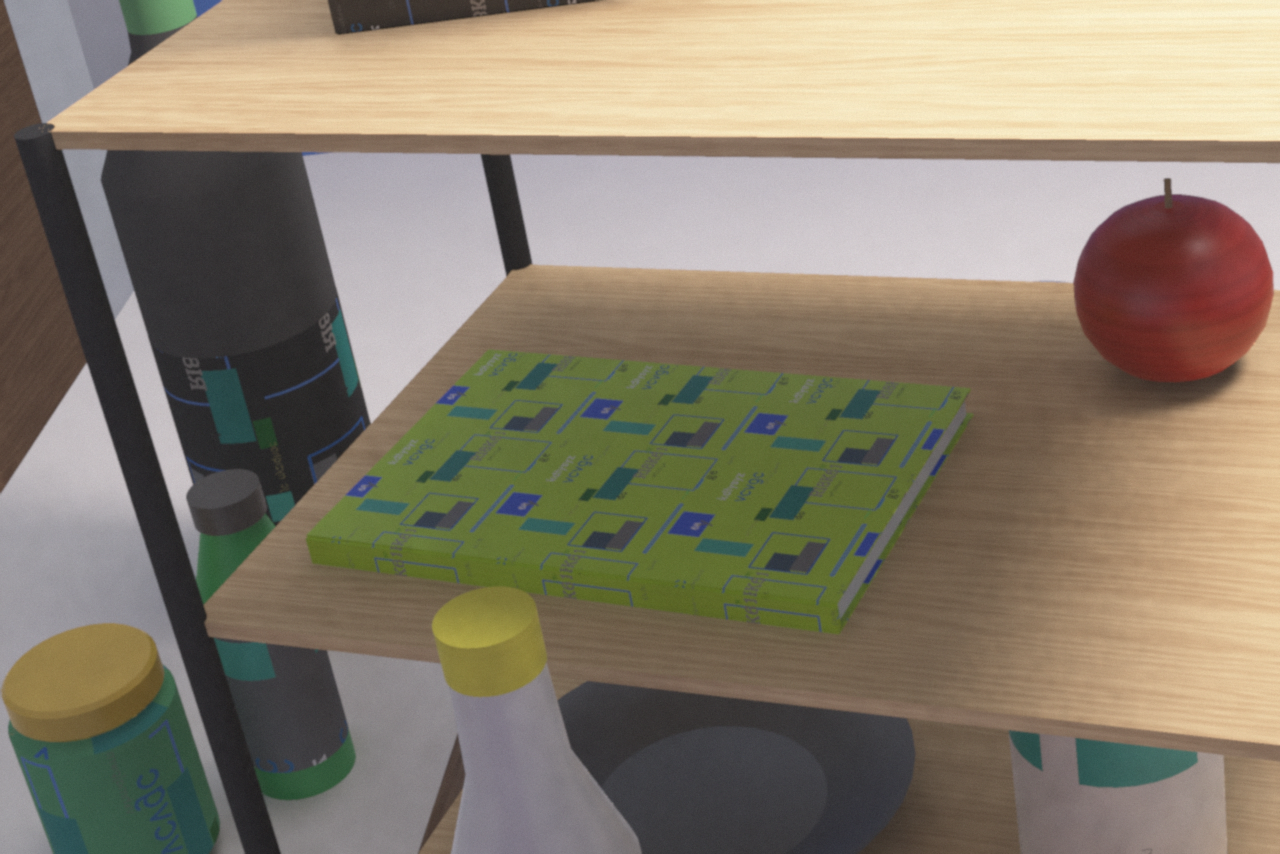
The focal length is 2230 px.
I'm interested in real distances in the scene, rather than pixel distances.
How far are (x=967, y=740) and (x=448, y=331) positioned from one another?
519mm

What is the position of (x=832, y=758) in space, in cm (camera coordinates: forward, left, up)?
(89.8, -7.8, -13.4)

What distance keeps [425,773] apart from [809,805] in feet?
0.576

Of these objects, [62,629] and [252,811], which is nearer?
[252,811]

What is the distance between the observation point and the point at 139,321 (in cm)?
140.5

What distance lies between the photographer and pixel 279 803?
0.952 metres

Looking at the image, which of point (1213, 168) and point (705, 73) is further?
point (1213, 168)

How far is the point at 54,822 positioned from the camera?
892 millimetres

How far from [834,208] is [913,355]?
57.3cm

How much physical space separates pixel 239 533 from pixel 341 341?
0.482 feet

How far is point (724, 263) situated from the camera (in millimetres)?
1342

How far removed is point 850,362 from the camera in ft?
2.708

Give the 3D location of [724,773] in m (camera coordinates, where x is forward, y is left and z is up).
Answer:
(0.905, -0.034, -0.141)

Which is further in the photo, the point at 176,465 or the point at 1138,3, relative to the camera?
the point at 176,465

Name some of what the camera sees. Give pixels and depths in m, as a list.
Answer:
- bottle [266, 675]: 0.920 m
- book [653, 486]: 0.749 m

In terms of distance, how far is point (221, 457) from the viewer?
1010mm

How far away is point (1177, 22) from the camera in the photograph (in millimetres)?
587

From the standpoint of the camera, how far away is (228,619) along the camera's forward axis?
2.430ft
